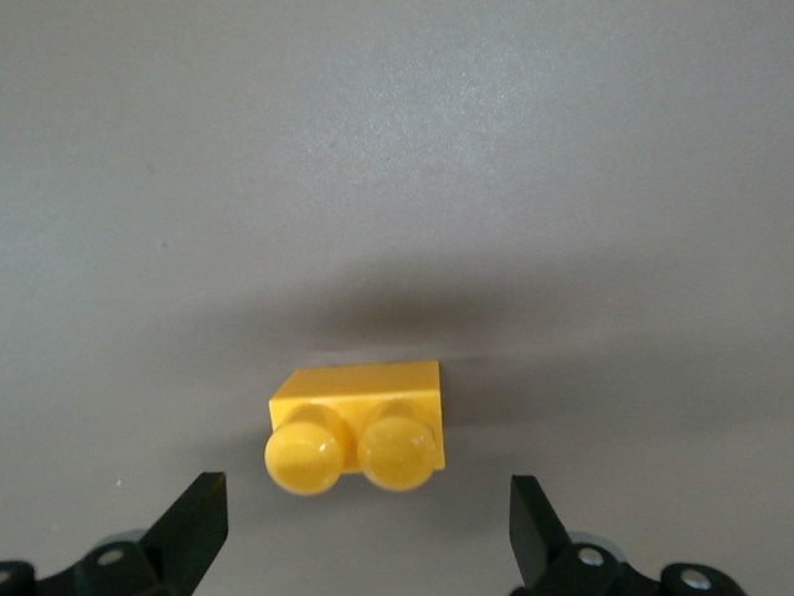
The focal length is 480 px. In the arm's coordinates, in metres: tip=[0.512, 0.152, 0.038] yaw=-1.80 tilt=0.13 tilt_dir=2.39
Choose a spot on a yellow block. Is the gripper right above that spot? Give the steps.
Yellow block: pixel (367, 419)
Going straight down, the gripper lands at: (370, 485)
Error right in the image ≈ -0.002 m
Error up in the image ≈ 0.020 m
Image right, in the arm's axes = (cos(yaw), sin(yaw)) = (cos(-1.80), sin(-1.80)) = (-0.227, -0.974)
Image up, in the arm's axes = (-sin(yaw), cos(yaw)) = (0.974, -0.227)
Move = error right · image right + error up · image up = -0.002 · (-0.227, -0.974) + 0.020 · (0.974, -0.227) = (0.020, -0.003) m
Goal = tip + move = (0.512, 0.152) + (0.020, -0.003) = (0.532, 0.149) m
Distance to move = √(0.020² + (-0.003)²) = 0.02022 m
Lined up (within 0.02 m)? 0.02022 ≥ 0.02, so no
